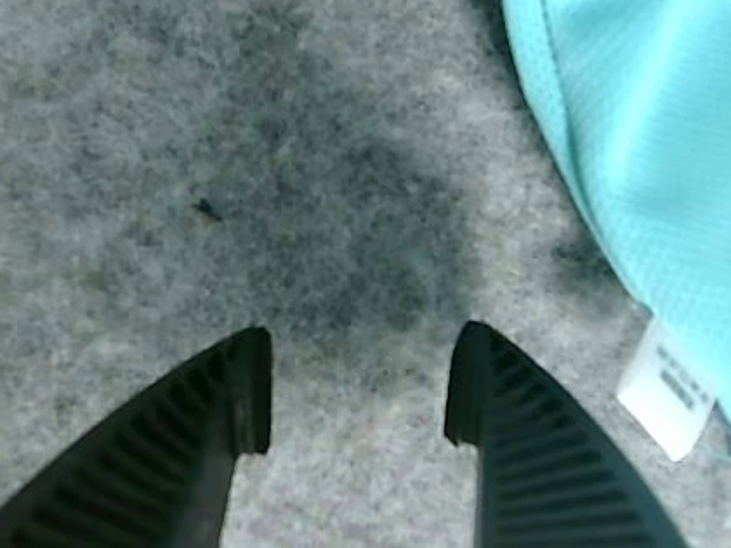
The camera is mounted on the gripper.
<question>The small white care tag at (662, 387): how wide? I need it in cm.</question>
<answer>Approximately 1.2 centimetres</answer>
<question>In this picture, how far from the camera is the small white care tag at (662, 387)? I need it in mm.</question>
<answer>Approximately 138 millimetres</answer>
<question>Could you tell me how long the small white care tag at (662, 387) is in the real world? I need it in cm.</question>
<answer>Approximately 1.7 centimetres</answer>
